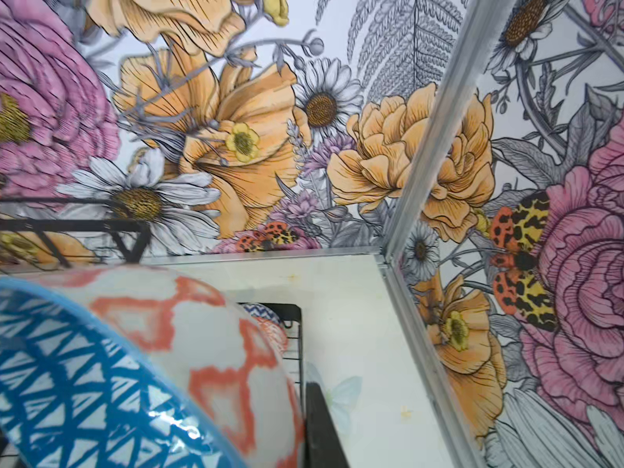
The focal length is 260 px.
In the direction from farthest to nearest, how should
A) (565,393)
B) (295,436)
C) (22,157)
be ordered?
(22,157) > (565,393) > (295,436)

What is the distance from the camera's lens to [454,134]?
18.66 inches

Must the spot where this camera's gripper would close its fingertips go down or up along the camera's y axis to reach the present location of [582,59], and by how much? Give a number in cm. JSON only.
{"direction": "up", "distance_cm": 22.1}

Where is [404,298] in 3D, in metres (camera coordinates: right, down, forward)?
(0.208, 0.141, 0.610)

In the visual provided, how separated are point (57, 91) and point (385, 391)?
0.67 metres

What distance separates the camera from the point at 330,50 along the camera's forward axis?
40.2 cm

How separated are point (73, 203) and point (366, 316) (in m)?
0.61

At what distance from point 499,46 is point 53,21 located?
588mm

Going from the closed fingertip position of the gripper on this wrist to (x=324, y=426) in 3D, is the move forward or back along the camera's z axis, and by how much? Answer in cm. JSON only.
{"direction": "back", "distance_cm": 2.1}

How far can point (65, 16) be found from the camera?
32.8 centimetres

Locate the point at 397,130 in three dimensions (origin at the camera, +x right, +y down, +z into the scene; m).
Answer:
(0.153, -0.174, 0.500)

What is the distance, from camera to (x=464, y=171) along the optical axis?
17.95 inches

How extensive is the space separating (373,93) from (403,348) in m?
0.42

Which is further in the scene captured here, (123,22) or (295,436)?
(123,22)

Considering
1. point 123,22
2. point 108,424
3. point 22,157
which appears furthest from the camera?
point 22,157

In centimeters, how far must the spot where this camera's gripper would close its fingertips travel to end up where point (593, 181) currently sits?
36.4

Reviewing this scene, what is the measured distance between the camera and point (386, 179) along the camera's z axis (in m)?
0.57

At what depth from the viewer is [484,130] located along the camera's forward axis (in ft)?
1.36

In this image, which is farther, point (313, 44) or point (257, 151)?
point (257, 151)

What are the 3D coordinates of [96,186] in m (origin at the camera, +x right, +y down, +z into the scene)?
(-0.406, -0.084, 0.470)

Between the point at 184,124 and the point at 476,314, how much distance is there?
556 millimetres

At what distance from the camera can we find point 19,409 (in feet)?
0.28

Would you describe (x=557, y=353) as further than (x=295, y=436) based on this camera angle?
Yes

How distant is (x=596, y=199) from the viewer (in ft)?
0.93

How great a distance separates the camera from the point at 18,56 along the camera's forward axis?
0.34 metres

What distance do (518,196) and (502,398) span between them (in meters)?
0.27

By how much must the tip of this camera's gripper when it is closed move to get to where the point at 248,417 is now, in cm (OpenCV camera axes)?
(-0.7, -1.5, -3.3)
